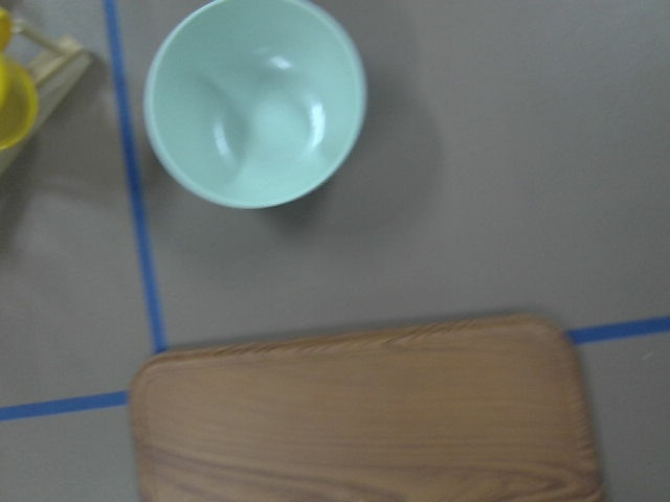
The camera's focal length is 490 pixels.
* **the spot at x=44, y=319 depth (inches):** 14.3
* **distance from the spot at x=412, y=383 to the spot at x=600, y=384 (inches):** 4.6
* **distance from camera to the spot at x=412, y=383 (inches):** 12.3
